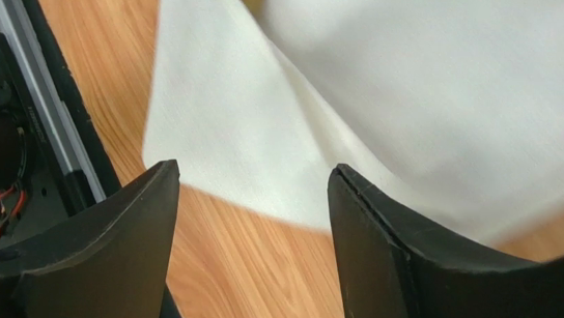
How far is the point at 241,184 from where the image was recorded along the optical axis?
244mm

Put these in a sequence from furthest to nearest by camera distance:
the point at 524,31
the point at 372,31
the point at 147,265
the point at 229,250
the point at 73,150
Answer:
the point at 73,150
the point at 229,250
the point at 372,31
the point at 524,31
the point at 147,265

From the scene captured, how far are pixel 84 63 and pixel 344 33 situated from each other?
20.1 centimetres

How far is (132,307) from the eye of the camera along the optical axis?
98 mm

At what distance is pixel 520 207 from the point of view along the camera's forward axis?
196mm

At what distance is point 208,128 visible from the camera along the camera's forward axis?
247mm

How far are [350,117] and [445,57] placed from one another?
52 mm

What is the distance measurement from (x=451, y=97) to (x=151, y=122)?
16.0 cm

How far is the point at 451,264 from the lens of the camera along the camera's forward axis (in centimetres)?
6.7

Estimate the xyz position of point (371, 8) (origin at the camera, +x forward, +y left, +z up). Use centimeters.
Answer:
(21.6, -4.4, 7.4)

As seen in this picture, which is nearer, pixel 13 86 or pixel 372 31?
pixel 372 31

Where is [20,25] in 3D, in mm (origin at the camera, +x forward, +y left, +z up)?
(352, 221, 112)

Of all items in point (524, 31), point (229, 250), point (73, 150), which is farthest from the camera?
point (73, 150)

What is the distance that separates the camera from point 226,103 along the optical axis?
0.24 meters

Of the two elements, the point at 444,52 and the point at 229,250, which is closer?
the point at 444,52

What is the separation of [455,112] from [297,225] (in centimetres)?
10.0

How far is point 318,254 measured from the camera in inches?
9.59

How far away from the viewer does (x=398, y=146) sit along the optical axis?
0.714ft

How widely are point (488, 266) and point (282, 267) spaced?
196 millimetres

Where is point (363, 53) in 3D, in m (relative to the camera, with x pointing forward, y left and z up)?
(0.220, -0.040, 0.053)

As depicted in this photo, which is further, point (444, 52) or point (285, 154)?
point (285, 154)

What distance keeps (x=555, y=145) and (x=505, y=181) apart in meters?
0.02

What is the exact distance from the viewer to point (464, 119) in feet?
0.67
